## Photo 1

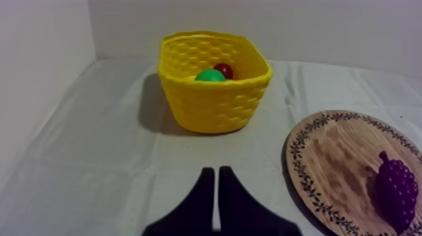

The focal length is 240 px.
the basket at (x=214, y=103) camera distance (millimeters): 384
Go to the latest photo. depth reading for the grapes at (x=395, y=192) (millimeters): 277
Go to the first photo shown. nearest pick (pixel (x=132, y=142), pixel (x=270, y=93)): pixel (x=132, y=142)
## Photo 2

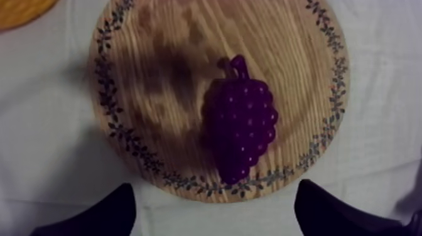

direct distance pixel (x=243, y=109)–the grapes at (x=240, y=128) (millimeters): 23
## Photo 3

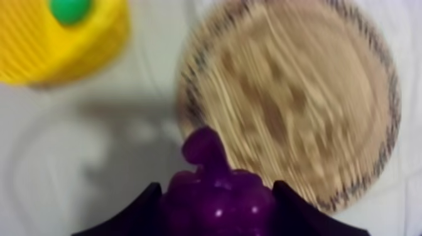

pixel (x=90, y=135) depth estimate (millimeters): 337
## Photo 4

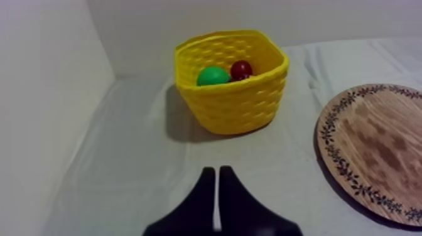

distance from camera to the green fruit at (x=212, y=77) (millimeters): 475
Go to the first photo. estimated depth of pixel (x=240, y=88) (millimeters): 369
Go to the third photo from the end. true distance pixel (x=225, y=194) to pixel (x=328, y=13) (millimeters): 293
